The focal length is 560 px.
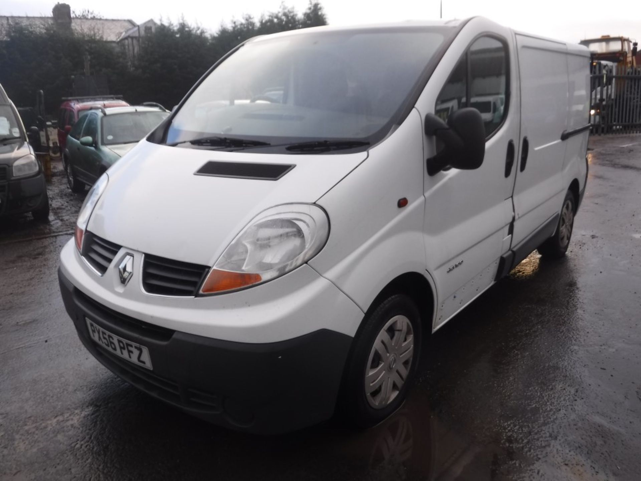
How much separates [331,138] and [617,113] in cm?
1737

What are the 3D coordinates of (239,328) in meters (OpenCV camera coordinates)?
(-0.30, 0.33, 2.09)

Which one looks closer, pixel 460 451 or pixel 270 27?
pixel 460 451

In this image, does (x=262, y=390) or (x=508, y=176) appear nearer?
(x=262, y=390)

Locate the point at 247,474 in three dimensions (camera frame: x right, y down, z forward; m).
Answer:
(-0.32, 1.02, 2.44)

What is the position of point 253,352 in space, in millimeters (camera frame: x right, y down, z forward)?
(-248, 417, 2068)

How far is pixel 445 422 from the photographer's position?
110 inches

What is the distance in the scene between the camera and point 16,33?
78.4 ft

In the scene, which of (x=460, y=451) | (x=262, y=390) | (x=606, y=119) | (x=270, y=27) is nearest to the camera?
(x=262, y=390)

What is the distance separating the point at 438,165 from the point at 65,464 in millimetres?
2237

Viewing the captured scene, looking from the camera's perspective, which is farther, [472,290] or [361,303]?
[472,290]

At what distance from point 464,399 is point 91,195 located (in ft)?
7.54

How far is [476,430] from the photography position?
2.72 metres

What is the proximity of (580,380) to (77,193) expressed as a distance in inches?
354

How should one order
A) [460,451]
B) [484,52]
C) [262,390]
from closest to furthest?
[262,390] → [460,451] → [484,52]

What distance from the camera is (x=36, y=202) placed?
7.21 m

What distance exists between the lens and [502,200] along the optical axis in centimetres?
348

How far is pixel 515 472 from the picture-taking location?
2439 mm

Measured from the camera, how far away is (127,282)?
93.7 inches

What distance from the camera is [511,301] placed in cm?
431

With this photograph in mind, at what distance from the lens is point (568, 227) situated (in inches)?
204

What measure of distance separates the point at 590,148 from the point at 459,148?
12549 mm

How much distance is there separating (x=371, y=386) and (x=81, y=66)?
26.8m
